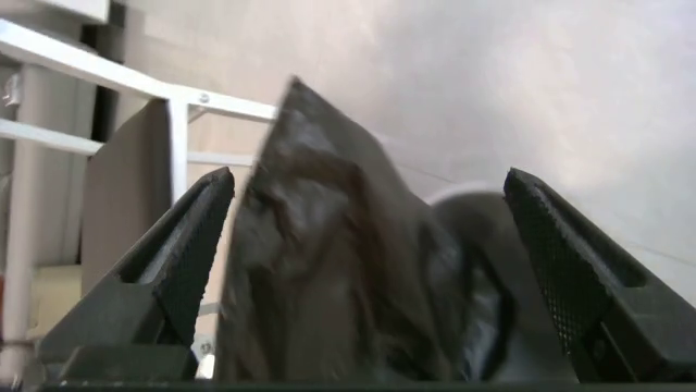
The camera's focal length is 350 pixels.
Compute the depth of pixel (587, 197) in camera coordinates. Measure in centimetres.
49.1 centimeters
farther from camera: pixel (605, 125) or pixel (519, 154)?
Pixel (519, 154)
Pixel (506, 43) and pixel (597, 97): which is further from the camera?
Pixel (506, 43)
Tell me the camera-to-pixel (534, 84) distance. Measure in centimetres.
53.4 centimeters
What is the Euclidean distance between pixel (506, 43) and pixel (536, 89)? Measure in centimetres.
9.9 centimeters
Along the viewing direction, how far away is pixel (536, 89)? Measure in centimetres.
53.1 centimeters
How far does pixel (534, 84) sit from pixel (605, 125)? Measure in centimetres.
11.7 centimeters
